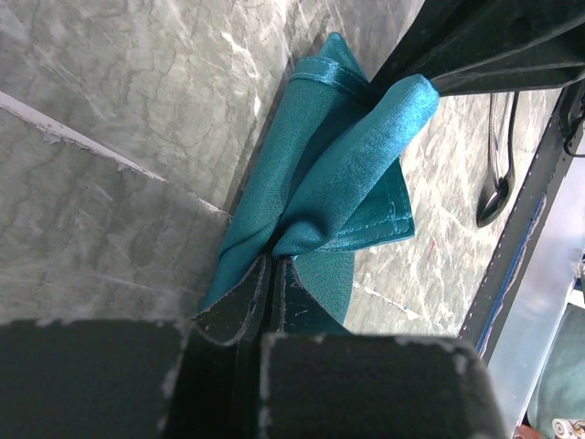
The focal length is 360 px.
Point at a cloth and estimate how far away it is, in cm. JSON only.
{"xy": [325, 197], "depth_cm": 12.7}
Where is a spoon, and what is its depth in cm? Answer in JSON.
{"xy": [494, 197], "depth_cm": 30.1}
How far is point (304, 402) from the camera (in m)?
0.03
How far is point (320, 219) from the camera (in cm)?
13.1
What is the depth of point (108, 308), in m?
0.12
